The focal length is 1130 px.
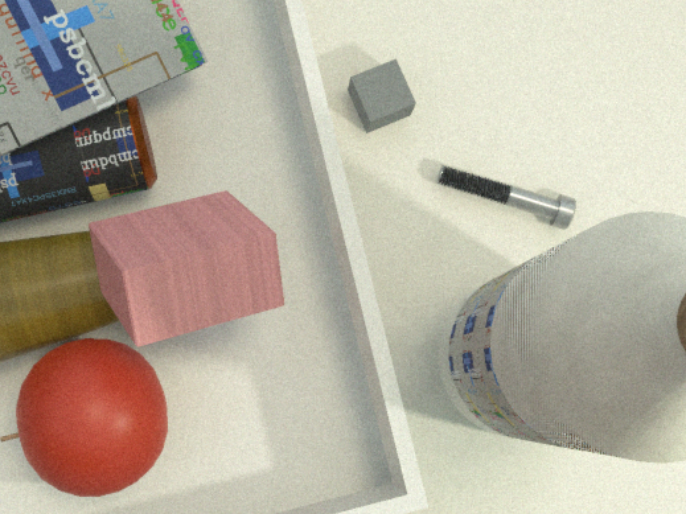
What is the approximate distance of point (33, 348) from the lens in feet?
1.859

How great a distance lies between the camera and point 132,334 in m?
0.499

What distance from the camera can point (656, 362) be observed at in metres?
0.346

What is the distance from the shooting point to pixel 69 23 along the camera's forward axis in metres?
0.558

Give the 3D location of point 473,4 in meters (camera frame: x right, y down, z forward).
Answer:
(0.076, -0.146, 0.648)

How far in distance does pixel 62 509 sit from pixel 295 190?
0.688ft

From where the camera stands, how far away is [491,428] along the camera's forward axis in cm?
58.2

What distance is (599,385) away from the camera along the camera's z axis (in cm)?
36.8

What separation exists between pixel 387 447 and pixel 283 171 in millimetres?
162

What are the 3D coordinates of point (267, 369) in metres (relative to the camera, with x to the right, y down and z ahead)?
(-0.041, 0.061, 0.613)

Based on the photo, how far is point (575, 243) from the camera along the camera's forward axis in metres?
0.393

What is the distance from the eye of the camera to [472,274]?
62.8cm

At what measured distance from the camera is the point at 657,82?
648 millimetres

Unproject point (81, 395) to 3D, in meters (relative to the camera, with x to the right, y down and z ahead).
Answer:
(-0.122, 0.065, 0.531)
